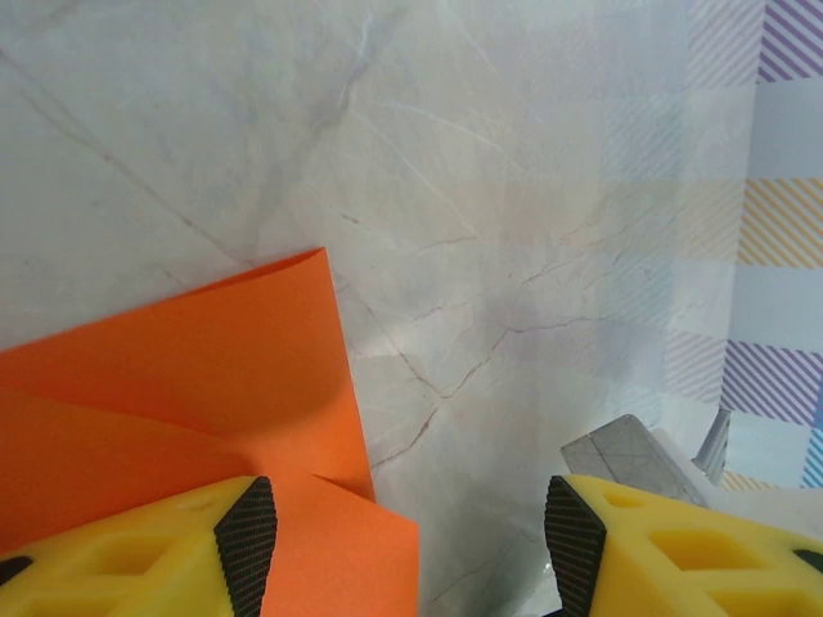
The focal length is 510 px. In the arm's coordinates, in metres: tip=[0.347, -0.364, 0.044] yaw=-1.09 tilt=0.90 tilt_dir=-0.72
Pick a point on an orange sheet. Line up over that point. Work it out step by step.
Orange sheet: pixel (219, 382)
Where the gripper would land: (320, 462)
Error right in the image ≈ -0.022 m
Error up in the image ≈ 0.024 m
Image right, in the arm's axes = (cos(yaw), sin(yaw)) = (cos(-1.09), sin(-1.09)) = (0.462, -0.887)
Image up, in the arm's axes = (-sin(yaw), cos(yaw)) = (0.887, 0.462)
Move = error right × image right + error up × image up = -0.022 × (0.462, -0.887) + 0.024 × (0.887, 0.462) = (0.011, 0.031) m
Target = tip + move = (0.347, -0.364) + (0.011, 0.031) = (0.358, -0.333) m
Length of the move = √(0.011² + 0.031²) = 0.033 m
Lined up before the move (within 0.02 m)? 0.033 ≥ 0.02, so no
